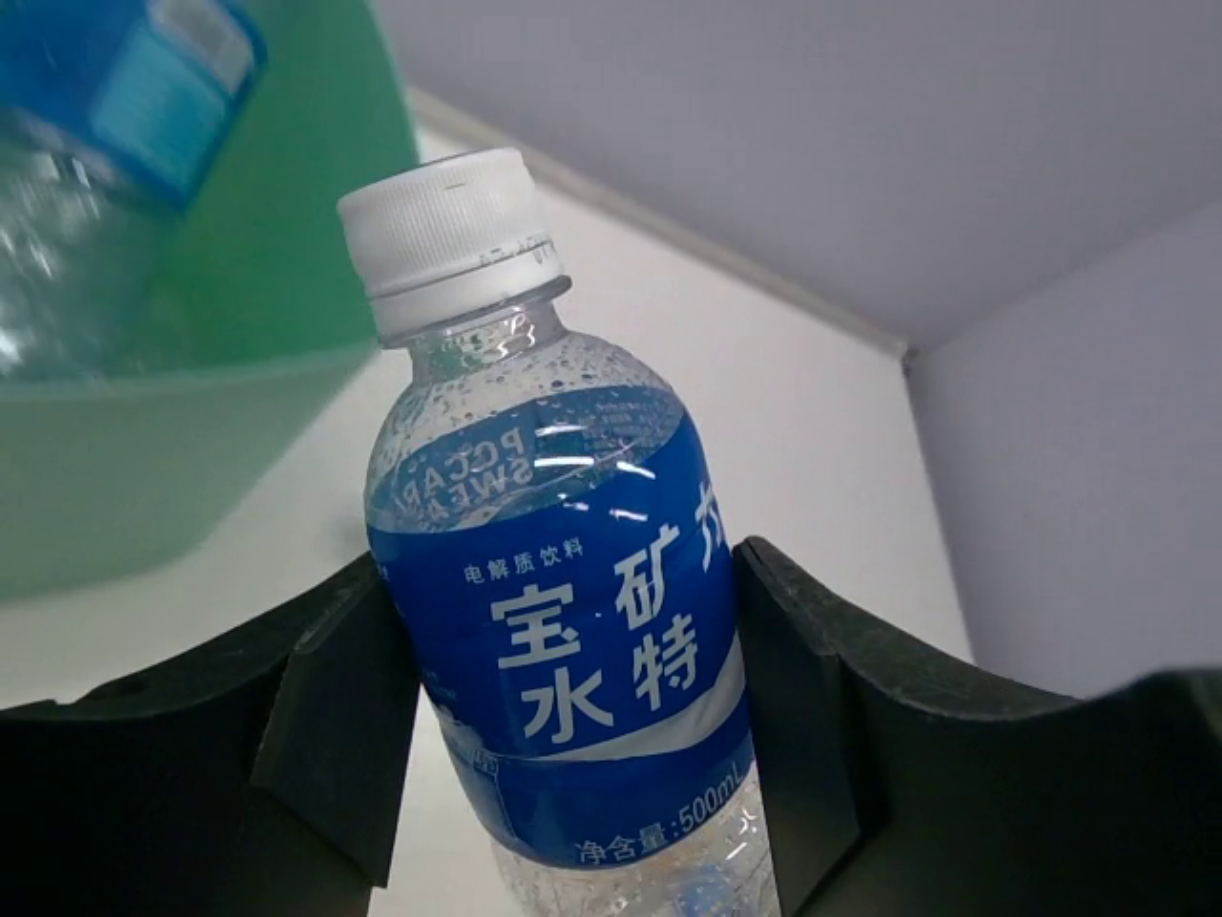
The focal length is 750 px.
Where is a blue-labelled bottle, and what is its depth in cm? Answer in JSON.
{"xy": [548, 545], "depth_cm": 10.2}
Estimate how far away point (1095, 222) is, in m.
0.759
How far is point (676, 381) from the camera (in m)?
0.700
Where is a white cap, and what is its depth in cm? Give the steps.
Location: (447, 237)
Endpoints: (357, 272), (538, 206)
Size in the image = √((538 − 357)² + (272 − 206)²) = 193 px
Actual size ≈ 2.9 cm
Distance = focal length × actual size ÷ size in the image = 750 × 2.9 ÷ 193 = 11.3 cm
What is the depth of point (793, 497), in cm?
73.8
